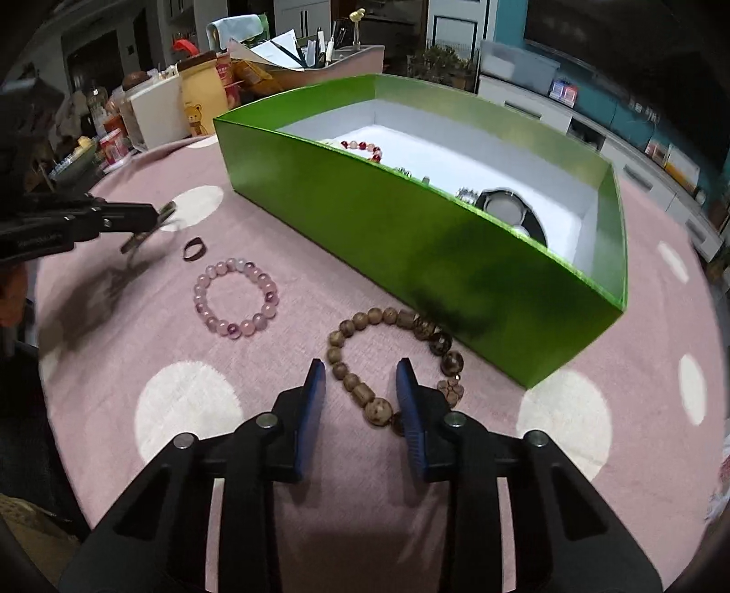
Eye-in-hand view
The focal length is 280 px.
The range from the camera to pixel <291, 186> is 154 millimetres.
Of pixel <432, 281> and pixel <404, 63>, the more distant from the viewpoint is pixel <404, 63>.
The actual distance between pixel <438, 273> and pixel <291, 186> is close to 100 millimetres.
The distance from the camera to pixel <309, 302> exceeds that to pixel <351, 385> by 31 millimetres.
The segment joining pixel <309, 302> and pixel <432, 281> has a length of 68 millimetres.
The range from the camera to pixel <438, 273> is 116 millimetres.
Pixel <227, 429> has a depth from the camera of 110 millimetres.
